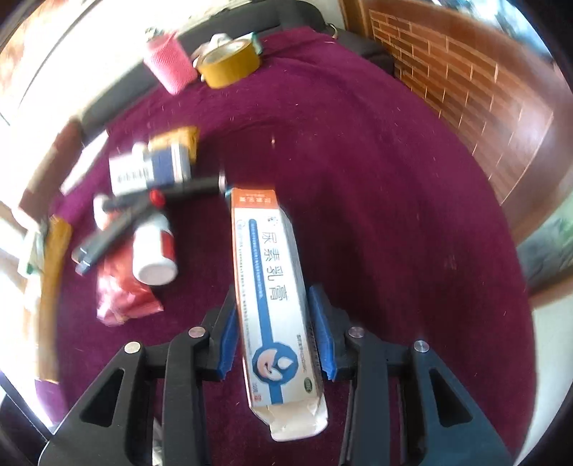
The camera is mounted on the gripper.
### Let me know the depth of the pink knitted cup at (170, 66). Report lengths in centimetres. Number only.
30.6

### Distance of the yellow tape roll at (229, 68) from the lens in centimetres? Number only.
26.6

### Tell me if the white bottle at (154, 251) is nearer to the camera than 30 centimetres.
yes

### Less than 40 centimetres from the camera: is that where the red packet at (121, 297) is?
yes

